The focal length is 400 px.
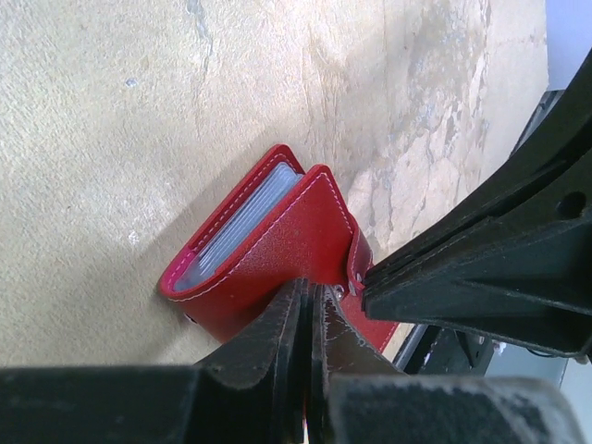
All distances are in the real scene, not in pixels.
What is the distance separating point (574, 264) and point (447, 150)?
0.587ft

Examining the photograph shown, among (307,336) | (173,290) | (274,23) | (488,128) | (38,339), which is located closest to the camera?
(307,336)

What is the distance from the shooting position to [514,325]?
0.461 ft

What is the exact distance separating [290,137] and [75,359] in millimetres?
115

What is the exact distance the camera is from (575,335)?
133mm

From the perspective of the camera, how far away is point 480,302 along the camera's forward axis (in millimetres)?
139

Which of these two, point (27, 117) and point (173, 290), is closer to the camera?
point (27, 117)

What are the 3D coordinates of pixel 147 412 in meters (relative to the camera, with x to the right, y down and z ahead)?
(-0.012, 0.015, 0.032)

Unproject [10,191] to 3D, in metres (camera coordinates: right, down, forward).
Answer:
(-0.075, -0.008, 0.110)

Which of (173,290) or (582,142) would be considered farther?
(173,290)

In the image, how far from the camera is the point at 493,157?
1.188 ft

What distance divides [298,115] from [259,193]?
0.043 m

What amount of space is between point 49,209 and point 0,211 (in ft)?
0.035

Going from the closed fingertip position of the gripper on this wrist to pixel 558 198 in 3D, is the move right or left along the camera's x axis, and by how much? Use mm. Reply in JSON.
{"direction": "right", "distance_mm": 70}

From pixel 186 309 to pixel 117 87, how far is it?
74mm

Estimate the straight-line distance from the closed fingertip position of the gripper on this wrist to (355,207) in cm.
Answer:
8.1

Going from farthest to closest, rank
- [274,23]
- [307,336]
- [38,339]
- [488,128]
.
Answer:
[488,128]
[274,23]
[38,339]
[307,336]

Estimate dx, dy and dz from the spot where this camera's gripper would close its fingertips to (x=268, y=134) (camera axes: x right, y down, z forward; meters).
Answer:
(-0.017, -0.062, 0.021)

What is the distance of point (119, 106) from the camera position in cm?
12.7

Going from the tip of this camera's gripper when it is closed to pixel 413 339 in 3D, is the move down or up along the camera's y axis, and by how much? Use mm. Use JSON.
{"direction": "down", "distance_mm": 66}

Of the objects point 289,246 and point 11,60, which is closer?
point 11,60

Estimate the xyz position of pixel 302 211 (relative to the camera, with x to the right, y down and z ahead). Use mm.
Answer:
(3, -4, 148)

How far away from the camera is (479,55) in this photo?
0.314 m

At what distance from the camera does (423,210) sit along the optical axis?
27.4 cm

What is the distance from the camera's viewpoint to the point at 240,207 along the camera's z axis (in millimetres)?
160

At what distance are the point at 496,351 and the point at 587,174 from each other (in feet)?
1.229

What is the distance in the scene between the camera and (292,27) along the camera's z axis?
17.1 cm
